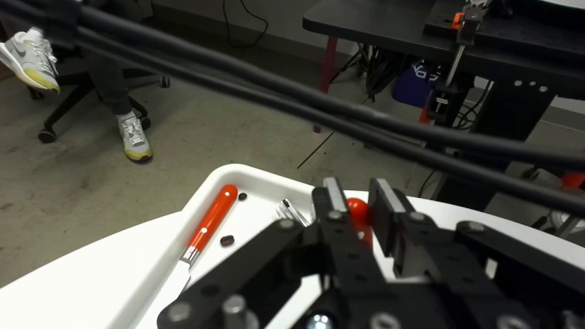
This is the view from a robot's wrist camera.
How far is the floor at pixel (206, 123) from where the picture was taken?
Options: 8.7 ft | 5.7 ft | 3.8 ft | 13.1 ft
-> 5.7 ft
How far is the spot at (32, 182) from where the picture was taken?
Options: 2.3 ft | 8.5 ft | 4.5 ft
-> 4.5 ft
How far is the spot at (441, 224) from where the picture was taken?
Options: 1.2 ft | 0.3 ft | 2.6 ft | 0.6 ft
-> 1.2 ft
